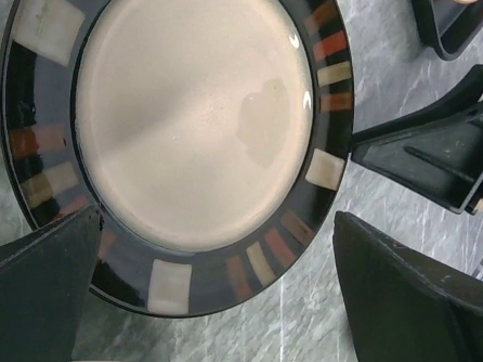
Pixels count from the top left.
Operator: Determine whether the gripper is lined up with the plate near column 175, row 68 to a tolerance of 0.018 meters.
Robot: no
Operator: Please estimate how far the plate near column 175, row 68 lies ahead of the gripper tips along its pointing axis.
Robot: 10.1 centimeters
